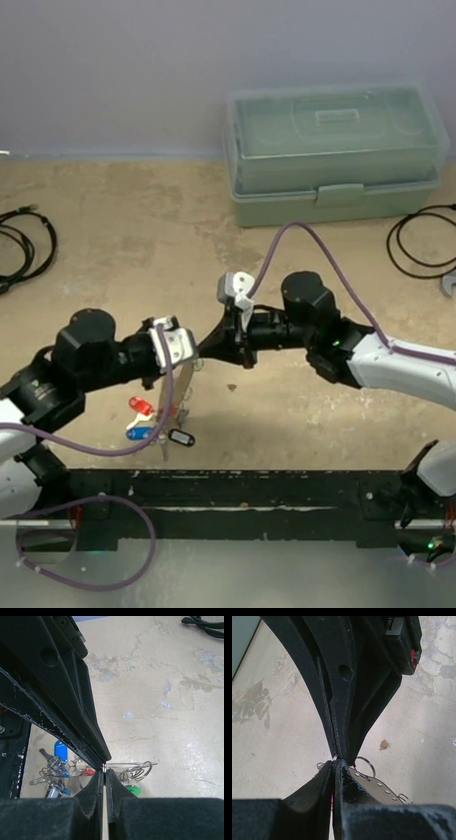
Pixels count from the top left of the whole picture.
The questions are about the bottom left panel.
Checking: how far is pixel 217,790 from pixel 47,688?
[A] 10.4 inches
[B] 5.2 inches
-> [A]
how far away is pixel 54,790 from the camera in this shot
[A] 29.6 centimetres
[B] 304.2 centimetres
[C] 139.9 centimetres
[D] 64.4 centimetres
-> [A]
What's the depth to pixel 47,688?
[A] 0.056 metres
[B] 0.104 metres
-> [B]
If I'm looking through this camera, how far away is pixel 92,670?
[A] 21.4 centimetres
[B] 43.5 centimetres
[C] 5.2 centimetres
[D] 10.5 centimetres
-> [B]
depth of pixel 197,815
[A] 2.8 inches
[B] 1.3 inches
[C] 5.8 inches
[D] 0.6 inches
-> [B]
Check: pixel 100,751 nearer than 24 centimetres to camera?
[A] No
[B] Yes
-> [B]
